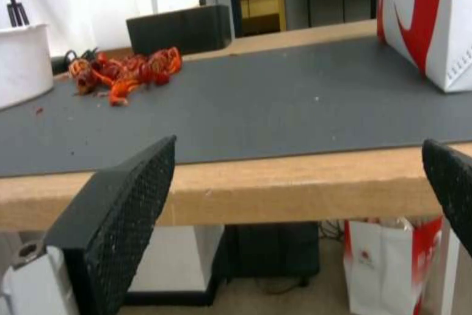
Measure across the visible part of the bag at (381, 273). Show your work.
Real size ~ 25.0 cm
Opposite edges: (345, 273), (427, 275)
Apparent size = sqrt((427 - 345)**2 + (275 - 273)**2) = 82 px
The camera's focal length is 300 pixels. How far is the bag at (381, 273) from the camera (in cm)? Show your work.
Distance = focal length * real size / apparent size = 300 * 25.0 / 82 = 91.5 cm
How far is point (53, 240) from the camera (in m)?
0.068
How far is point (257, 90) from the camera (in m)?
0.371
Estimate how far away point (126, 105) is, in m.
0.394
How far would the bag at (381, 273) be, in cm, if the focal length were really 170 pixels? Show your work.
Distance = focal length * real size / apparent size = 170 * 25.0 / 82 = 51.8 cm
